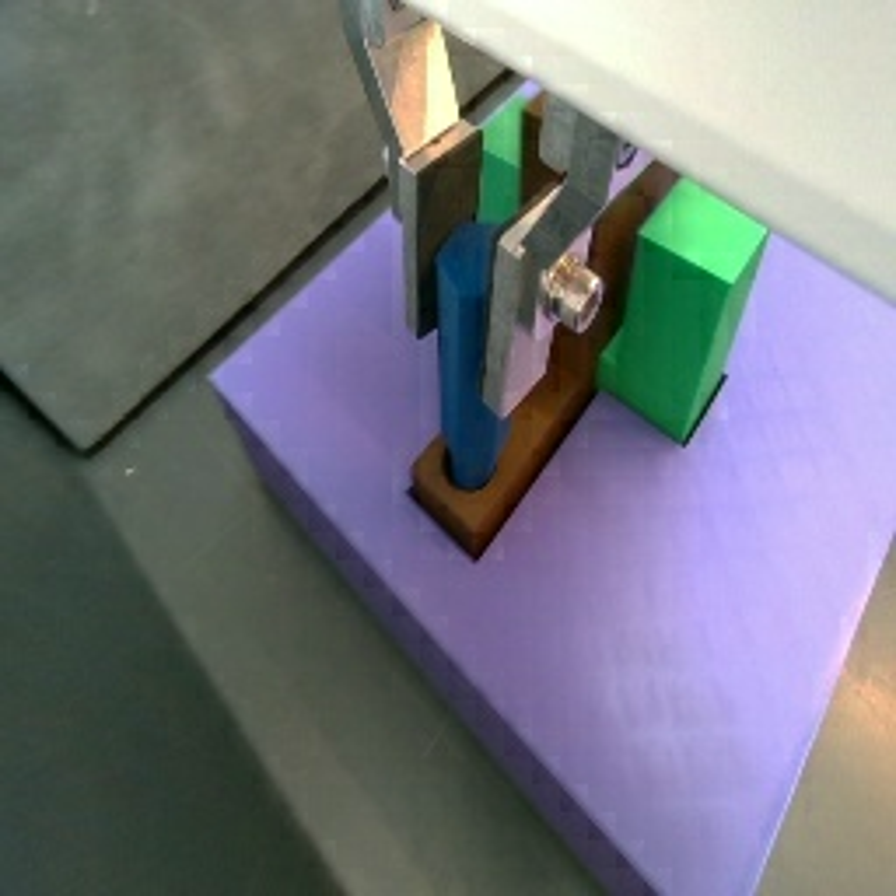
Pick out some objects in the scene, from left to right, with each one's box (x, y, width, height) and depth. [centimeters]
- purple box: [214, 217, 682, 679]; 16.4 cm
- brown block: [413, 164, 263, 396]; 19.5 cm
- green block: [480, 98, 45, 126]; 19.8 cm
- green block: [598, 178, 168, 263]; 16.0 cm

